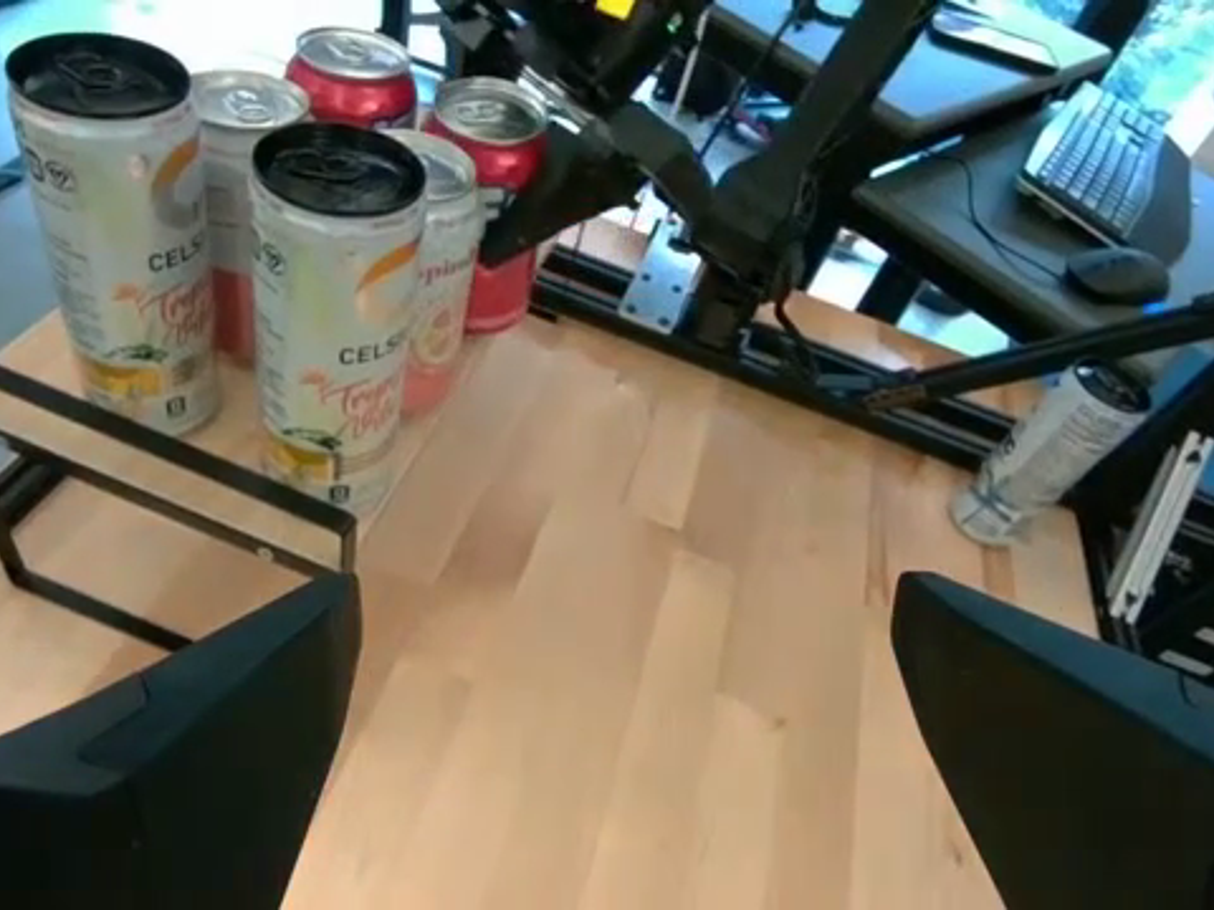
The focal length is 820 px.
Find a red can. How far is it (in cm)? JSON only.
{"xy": [352, 64], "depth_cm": 34.8}
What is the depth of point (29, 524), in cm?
48.5
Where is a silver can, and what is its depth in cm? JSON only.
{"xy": [1088, 413], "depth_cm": 54.7}
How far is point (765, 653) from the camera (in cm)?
53.8
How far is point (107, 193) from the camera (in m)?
0.27
